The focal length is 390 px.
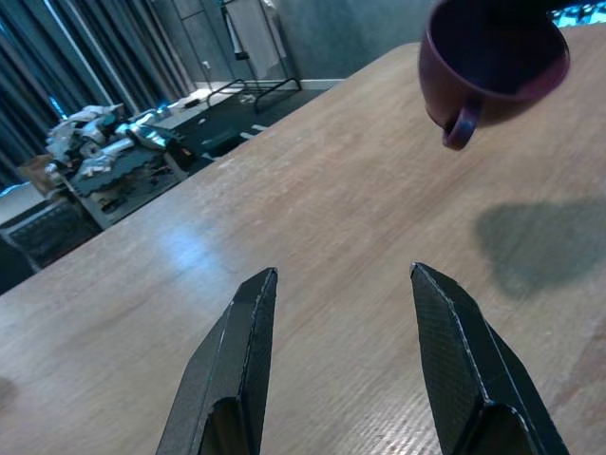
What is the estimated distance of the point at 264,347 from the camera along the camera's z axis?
87 millimetres

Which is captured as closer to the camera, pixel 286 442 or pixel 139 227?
pixel 286 442

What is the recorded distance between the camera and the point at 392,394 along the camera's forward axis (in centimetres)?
22.4

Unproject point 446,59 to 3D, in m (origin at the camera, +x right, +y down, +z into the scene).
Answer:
(0.102, -0.119, 0.272)

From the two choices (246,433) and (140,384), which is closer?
(246,433)

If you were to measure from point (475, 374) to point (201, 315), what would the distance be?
308 mm

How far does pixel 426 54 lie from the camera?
0.798ft

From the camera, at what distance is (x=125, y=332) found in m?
0.365

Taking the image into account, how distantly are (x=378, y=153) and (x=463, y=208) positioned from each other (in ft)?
0.537

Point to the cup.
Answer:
(492, 61)

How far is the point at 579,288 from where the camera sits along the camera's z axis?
0.765 ft

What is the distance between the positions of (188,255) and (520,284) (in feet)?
1.081

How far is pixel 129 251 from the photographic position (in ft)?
1.634

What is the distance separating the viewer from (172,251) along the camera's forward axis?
1.507 feet

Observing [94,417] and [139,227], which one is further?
[139,227]

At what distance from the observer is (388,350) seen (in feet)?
0.816

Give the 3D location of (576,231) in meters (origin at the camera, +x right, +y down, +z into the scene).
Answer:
(0.193, 0.003, 0.269)

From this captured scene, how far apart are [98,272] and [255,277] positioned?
45.2 cm
